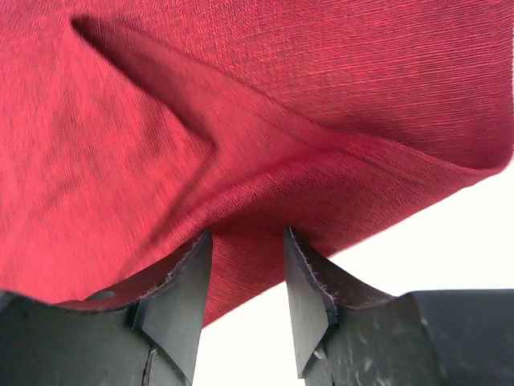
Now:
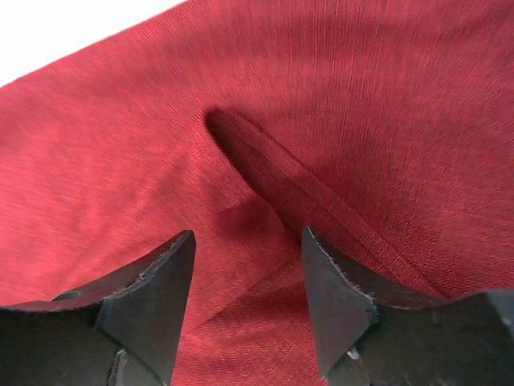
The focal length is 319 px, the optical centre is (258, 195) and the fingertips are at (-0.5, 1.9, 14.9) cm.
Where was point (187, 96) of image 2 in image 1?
[48, 3]
